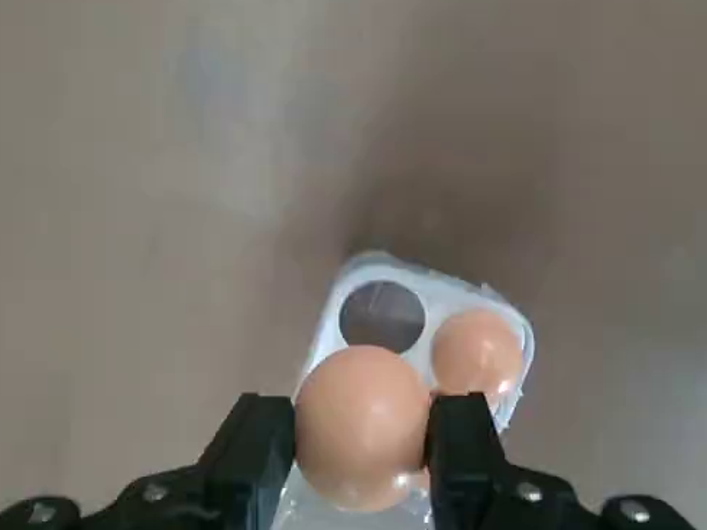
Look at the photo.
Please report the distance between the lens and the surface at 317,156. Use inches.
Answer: Roughly 10.7 inches
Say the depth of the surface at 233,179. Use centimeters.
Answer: Roughly 27.3 centimeters
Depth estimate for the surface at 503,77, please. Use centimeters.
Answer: Roughly 26.1 centimeters
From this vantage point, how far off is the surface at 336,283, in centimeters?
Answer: Roughly 27.5 centimeters
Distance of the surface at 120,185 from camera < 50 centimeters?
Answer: Yes
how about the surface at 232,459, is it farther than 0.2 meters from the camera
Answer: No
